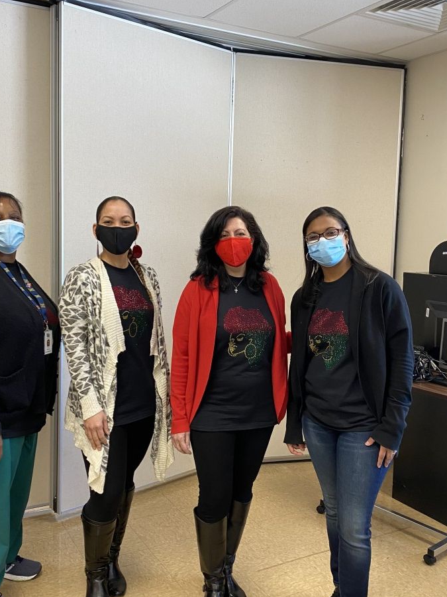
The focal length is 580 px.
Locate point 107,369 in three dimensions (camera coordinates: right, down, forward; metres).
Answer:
(-0.41, 0.25, 2.05)

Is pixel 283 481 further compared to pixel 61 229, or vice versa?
pixel 283 481

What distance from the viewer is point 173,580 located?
2.47 m

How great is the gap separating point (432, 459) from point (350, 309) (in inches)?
60.4

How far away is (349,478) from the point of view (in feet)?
6.44

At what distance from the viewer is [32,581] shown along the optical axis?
2425 millimetres

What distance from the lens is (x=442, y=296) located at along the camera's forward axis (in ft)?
10.0

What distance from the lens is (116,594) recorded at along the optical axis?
2.33 m

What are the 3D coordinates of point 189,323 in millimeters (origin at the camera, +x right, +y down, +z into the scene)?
(-122, 89, 2075)

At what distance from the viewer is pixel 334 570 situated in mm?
2209

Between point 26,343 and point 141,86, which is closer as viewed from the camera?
point 26,343

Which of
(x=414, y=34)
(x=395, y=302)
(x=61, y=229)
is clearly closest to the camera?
(x=395, y=302)

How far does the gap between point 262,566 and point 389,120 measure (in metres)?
2.82

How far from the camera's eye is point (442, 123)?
3.65 meters

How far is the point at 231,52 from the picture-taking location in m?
3.43

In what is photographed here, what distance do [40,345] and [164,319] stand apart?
47.2 inches

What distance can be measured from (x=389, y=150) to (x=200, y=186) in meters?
1.38

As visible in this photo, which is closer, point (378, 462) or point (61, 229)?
point (378, 462)

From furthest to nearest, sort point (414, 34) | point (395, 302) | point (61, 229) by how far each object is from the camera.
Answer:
point (414, 34)
point (61, 229)
point (395, 302)

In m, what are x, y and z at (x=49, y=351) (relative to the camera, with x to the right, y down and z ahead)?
(-0.66, 0.20, 2.18)

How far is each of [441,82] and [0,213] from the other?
9.44 ft

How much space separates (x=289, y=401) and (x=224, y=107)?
1.97 m

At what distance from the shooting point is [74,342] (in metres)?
2.03
